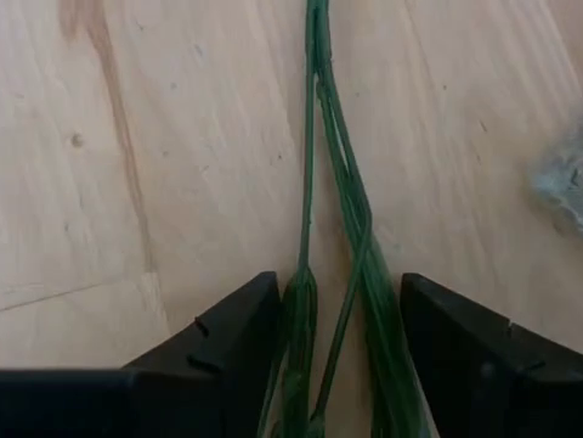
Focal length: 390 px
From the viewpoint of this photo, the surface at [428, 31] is 11.3 cm away.
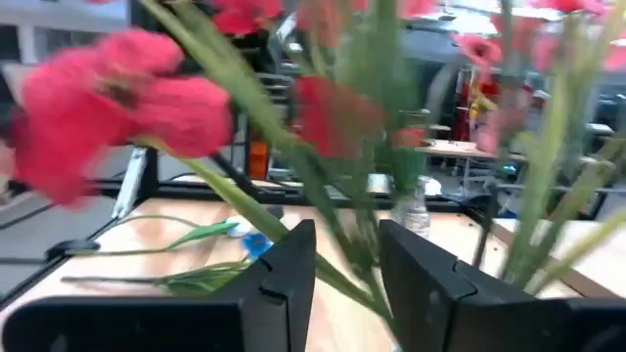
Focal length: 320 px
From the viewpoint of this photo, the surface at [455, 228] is 65.7 cm away.
